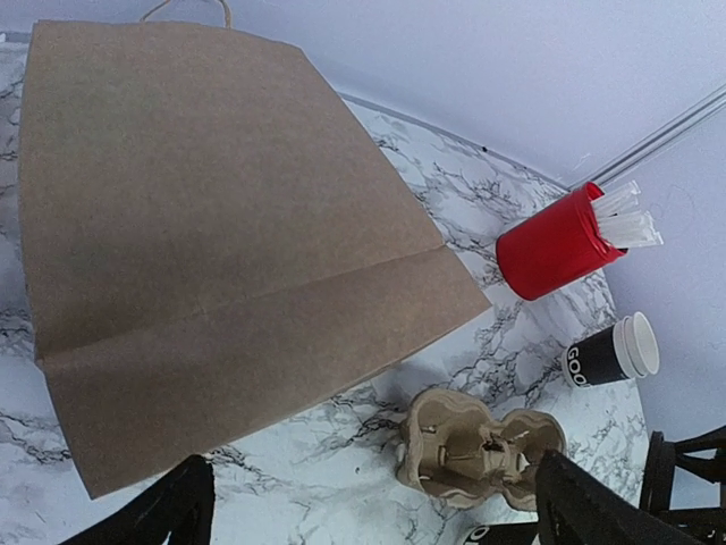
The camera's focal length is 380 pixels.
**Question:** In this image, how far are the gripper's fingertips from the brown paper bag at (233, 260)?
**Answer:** approximately 123 millimeters

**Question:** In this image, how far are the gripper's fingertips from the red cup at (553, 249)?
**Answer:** approximately 416 millimeters

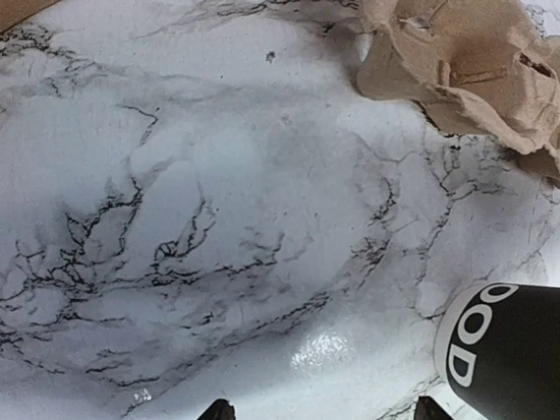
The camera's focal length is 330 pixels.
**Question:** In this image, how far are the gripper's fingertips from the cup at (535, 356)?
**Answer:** approximately 81 millimeters

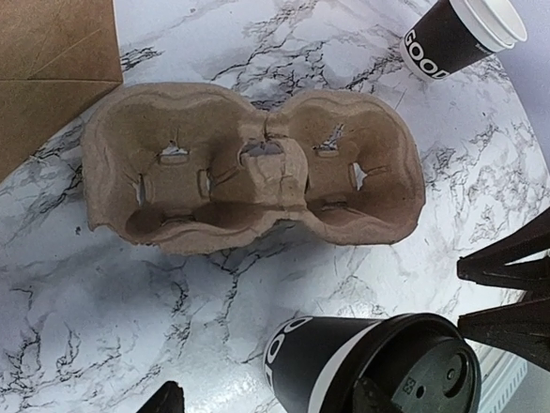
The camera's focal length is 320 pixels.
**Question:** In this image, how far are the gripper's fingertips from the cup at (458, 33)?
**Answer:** approximately 320 millimeters

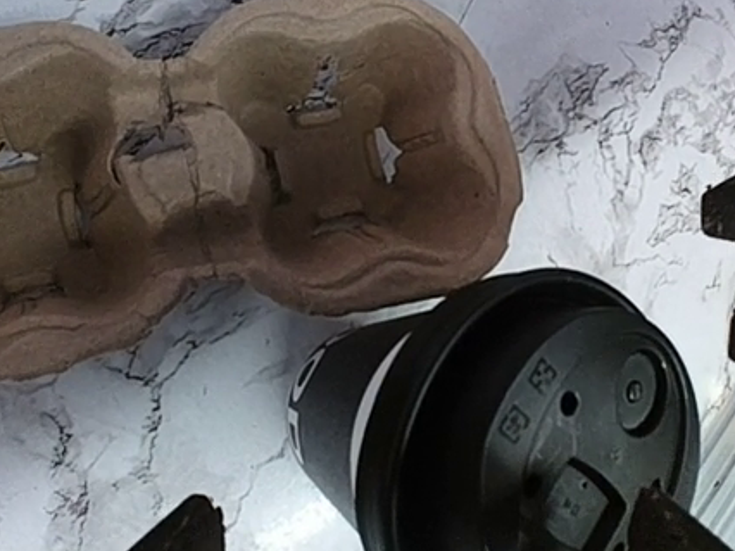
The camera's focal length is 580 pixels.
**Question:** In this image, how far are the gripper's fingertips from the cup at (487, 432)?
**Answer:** approximately 21 millimeters

